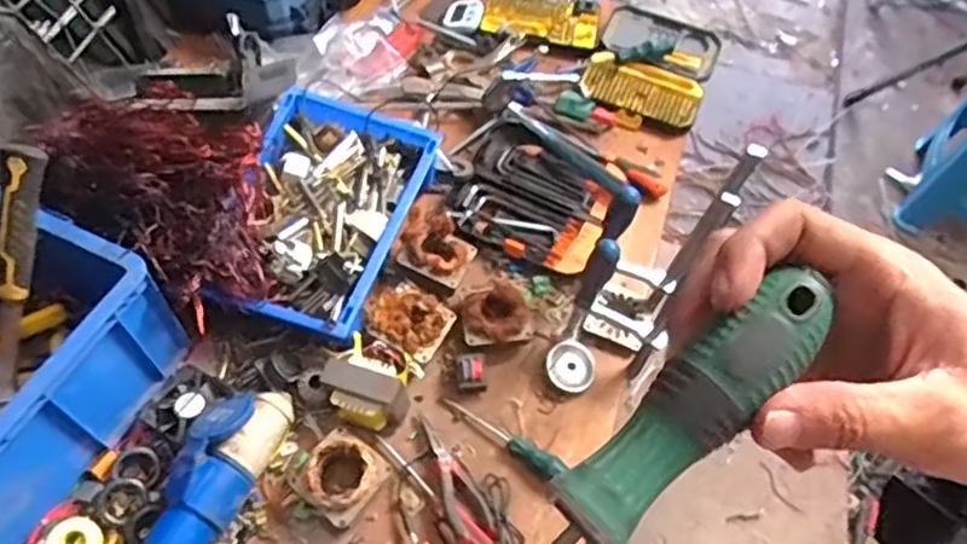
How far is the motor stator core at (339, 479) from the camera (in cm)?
76.5
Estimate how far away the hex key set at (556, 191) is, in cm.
98.2
